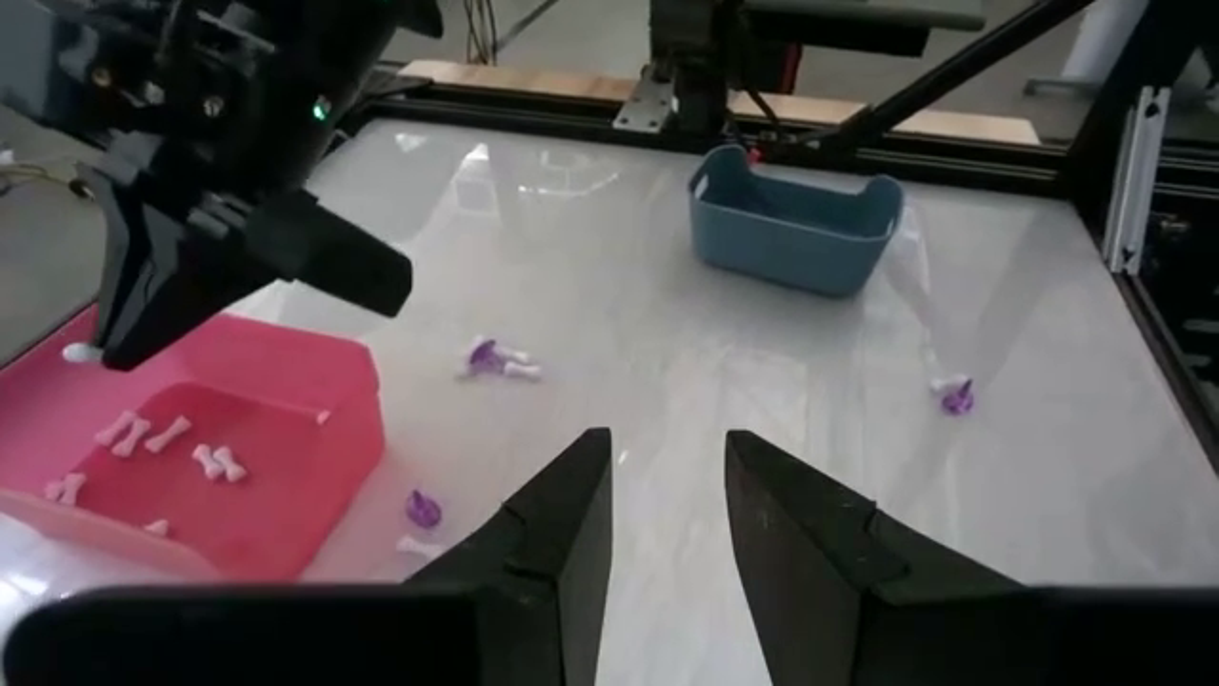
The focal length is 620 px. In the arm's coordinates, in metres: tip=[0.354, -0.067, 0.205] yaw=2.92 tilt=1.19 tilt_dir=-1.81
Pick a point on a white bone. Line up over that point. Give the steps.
White bone: at (179, 427)
Going straight down, the gripper lands: below the picture
Gap right in the picture ≈ -0.264 m
Gap up in the picture ≈ 0.173 m
Picture right, in the arm's axes = (cos(yaw), sin(yaw)) = (cos(2.92), sin(2.92)) = (-0.976, 0.220)
Picture up, in the arm's axes = (-sin(yaw), cos(yaw)) = (-0.220, -0.976)
Move = gap right * picture right + gap up * picture up = -0.264 * (-0.976, 0.220) + 0.173 * (-0.220, -0.976) = (0.220, -0.227) m
Goal = tip + move = (0.354, -0.067) + (0.220, -0.227) = (0.574, -0.294) m
Length of the move = sqrt(0.220^2 + (-0.227)^2) = 0.316 m
Lined up before moving (within 0.02 m)? 0.316 >= 0.02, so no
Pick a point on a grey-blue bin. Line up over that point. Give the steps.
Grey-blue bin: at (785, 231)
Going straight down, the gripper lands: below the picture
Gap right in the picture ≈ 0.116 m
Gap up in the picture ≈ 0.310 m
Picture right, in the arm's axes = (cos(yaw), sin(yaw)) = (cos(2.92), sin(2.92)) = (-0.976, 0.220)
Picture up, in the arm's axes = (-sin(yaw), cos(yaw)) = (-0.220, -0.976)
Move = gap right * picture right + gap up * picture up = 0.116 * (-0.976, 0.220) + 0.310 * (-0.220, -0.976) = (-0.181, -0.277) m
Goal = tip + move = (0.354, -0.067) + (-0.181, -0.277) = (0.173, -0.344) m
Length of the move = sqrt((-0.181)^2 + (-0.277)^2) = 0.331 m
Lined up before moving (within 0.02 m)? 0.331 >= 0.02, so no
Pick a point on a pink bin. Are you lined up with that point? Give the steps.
Pink bin: at (269, 383)
Going straight down, the gripper lands: below the picture
Gap right in the picture ≈ -0.213 m
Gap up in the picture ≈ 0.197 m
Picture right, in the arm's axes = (cos(yaw), sin(yaw)) = (cos(2.92), sin(2.92)) = (-0.976, 0.220)
Picture up, in the arm's axes = (-sin(yaw), cos(yaw)) = (-0.220, -0.976)
Move = gap right * picture right + gap up * picture up = -0.213 * (-0.976, 0.220) + 0.197 * (-0.220, -0.976) = (0.165, -0.239) m
Goal = tip + move = (0.354, -0.067) + (0.165, -0.239) = (0.519, -0.306) m
Length of the move = sqrt(0.165^2 + (-0.239)^2) = 0.290 m
Lined up (within 0.02 m)? 0.290 >= 0.02, so no
